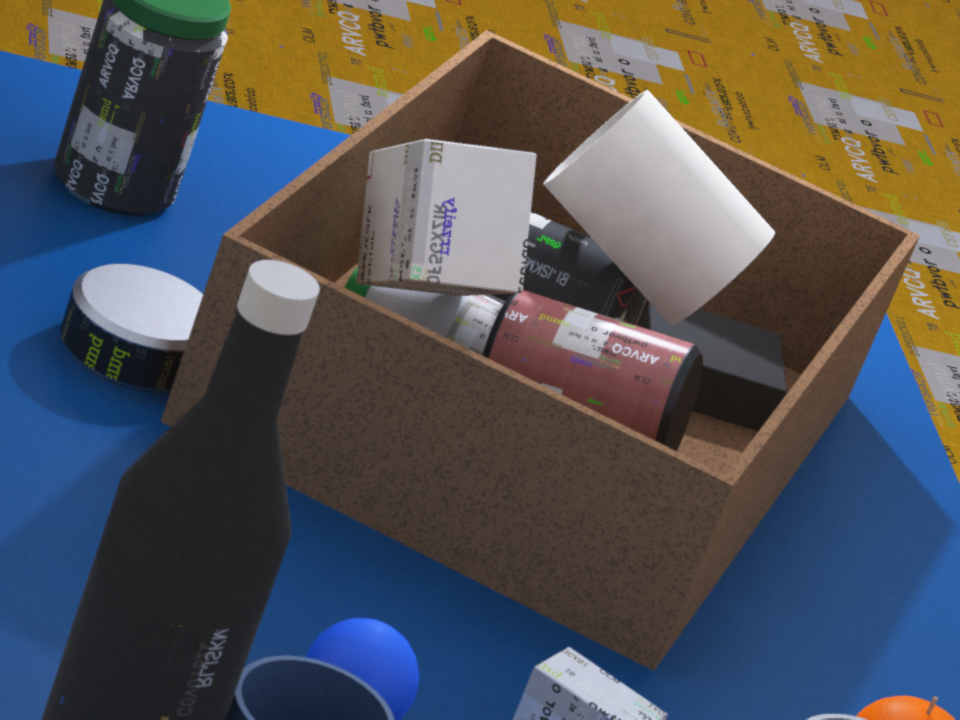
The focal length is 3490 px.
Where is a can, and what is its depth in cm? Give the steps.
Position in the image: (600, 363)
Opposite edges: (500, 310), (694, 401)
Apparent size = √((694 - 500)² + (401 - 310)²) = 214 px
Actual size ≈ 11.9 cm
Depth = focal length × actual size / apparent size = 3490 × 11.9 / 214 = 194.1 cm
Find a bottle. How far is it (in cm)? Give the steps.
Position in the image: (194, 534)
Opposite edges: (121, 477), (290, 533)
Apparent size = √((290 - 121)² + (533 - 477)²) = 178 px
Actual size ≈ 7.5 cm
Depth = focal length × actual size / apparent size = 3490 × 7.5 / 178 = 147.1 cm
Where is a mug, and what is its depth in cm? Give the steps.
Position in the image: (660, 208)
Opposite edges: (608, 255), (712, 162)
Apparent size = √((712 - 608)² + (255 - 162)²) = 140 px
Actual size ≈ 7.9 cm
Depth = focal length × actual size / apparent size = 3490 × 7.9 / 140 = 196.9 cm
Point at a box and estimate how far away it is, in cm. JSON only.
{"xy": [446, 218], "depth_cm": 186.7}
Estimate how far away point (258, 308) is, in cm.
141.6
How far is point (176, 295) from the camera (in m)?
1.945
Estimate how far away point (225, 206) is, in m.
2.134
